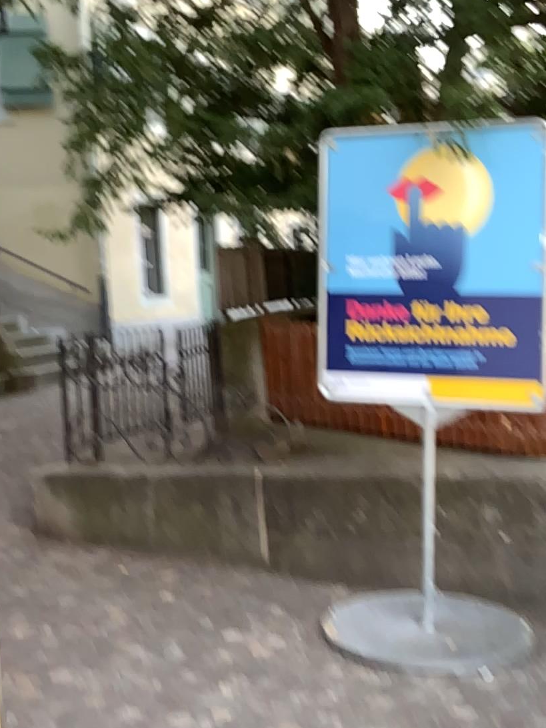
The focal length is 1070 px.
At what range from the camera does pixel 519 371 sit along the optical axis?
15.4 ft

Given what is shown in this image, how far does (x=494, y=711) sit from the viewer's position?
4.13m

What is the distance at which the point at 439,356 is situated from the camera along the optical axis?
4770 mm

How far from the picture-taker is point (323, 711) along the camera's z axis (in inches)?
163

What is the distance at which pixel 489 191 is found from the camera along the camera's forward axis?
15.2ft

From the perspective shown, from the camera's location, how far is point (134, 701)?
4.23 m

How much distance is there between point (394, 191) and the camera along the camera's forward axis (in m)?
4.77

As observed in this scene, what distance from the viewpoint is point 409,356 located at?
483 centimetres

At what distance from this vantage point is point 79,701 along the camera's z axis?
167 inches
